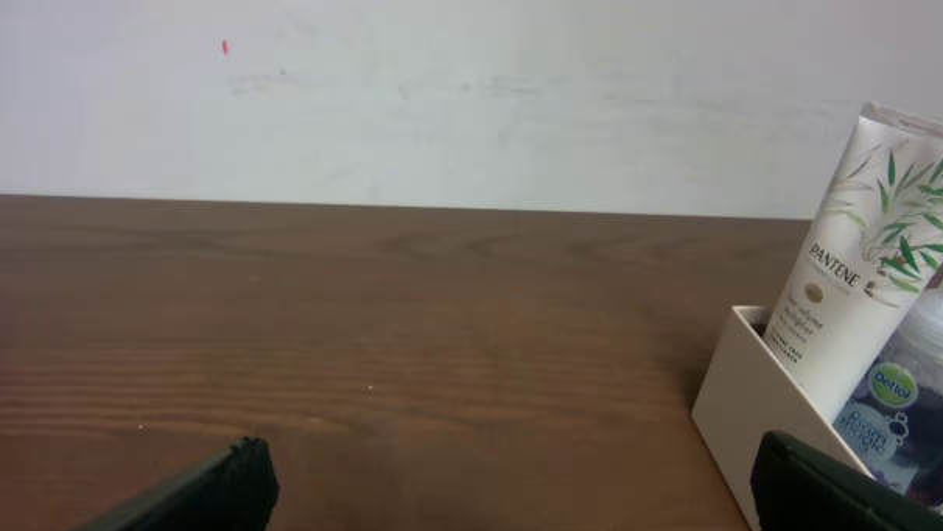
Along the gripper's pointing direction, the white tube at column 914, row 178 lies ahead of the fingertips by 5.5in.
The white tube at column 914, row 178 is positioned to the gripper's right.
